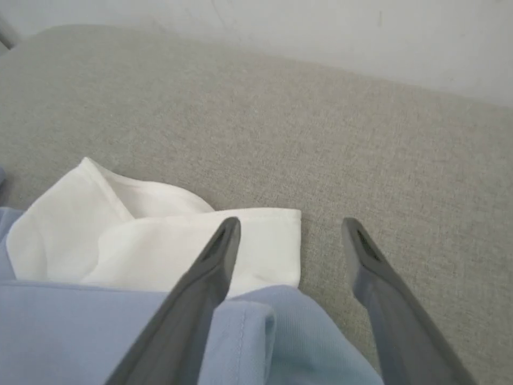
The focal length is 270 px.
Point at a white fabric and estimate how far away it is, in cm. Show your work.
Location: (165, 235)
Opposite edges: (22, 215), (300, 242)
Size in pixels = sqrt((300 - 22)**2 + (242 - 215)**2) = 279 px
Real size ~ 18.3 cm
Depth = focal length * real size / size in pixels = 270 * 18.3 / 279 = 17.7 cm
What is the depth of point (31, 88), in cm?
30.1
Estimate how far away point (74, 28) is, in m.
0.38
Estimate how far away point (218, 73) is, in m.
0.30
